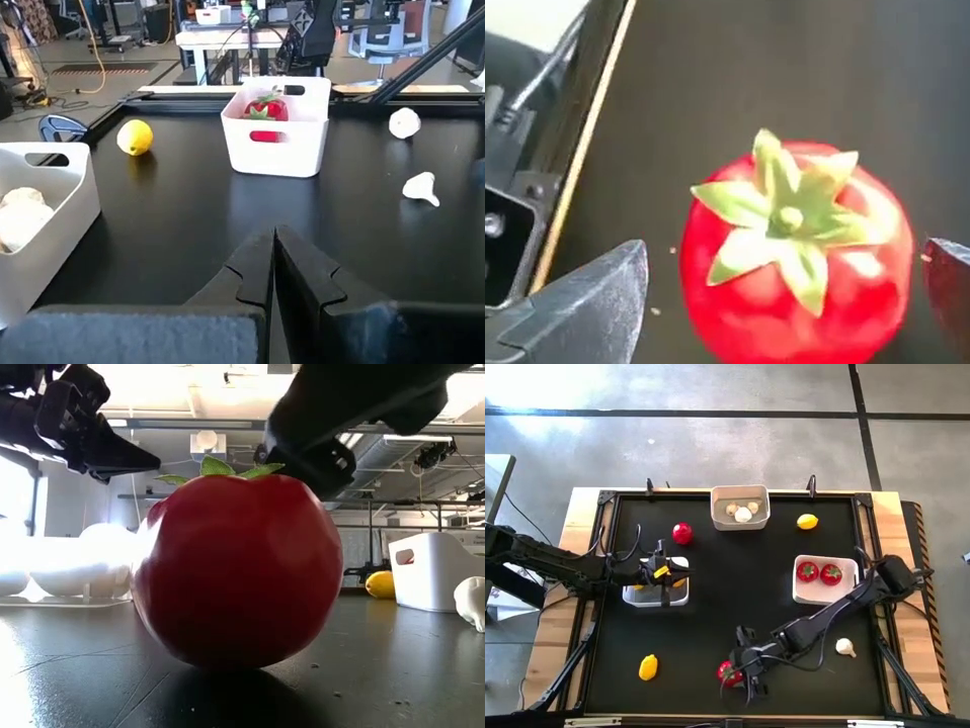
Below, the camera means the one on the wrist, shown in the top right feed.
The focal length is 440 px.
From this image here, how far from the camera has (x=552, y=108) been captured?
8.85 inches

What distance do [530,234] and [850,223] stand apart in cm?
14.0

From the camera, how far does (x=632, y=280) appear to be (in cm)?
9.6

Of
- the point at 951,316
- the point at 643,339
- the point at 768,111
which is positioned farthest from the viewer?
the point at 768,111

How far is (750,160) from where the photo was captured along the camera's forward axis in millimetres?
122

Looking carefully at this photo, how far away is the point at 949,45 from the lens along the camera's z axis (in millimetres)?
185

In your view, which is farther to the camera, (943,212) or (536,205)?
(536,205)

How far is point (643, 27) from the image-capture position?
231 mm

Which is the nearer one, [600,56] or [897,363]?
[897,363]

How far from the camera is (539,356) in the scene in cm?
6.2

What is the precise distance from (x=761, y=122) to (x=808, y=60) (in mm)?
37

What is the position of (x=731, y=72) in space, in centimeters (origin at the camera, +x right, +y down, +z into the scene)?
(0.2, -5.1, 20.8)

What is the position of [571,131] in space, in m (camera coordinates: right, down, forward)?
(-0.074, -0.024, 0.217)

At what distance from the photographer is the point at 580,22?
0.243m

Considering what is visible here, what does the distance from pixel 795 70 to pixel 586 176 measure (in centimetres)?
10.7

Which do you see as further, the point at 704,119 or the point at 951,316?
the point at 704,119

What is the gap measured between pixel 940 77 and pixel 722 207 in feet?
0.409

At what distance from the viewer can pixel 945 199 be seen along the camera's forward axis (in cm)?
16.3

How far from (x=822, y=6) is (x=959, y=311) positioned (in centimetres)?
16.4

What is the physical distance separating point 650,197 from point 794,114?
7.2 centimetres

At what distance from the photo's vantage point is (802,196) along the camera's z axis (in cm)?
11.2

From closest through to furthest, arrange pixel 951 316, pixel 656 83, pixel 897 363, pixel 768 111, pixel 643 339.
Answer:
pixel 951 316 < pixel 897 363 < pixel 643 339 < pixel 768 111 < pixel 656 83

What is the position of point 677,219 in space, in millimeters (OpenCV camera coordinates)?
(-21, 16, 188)
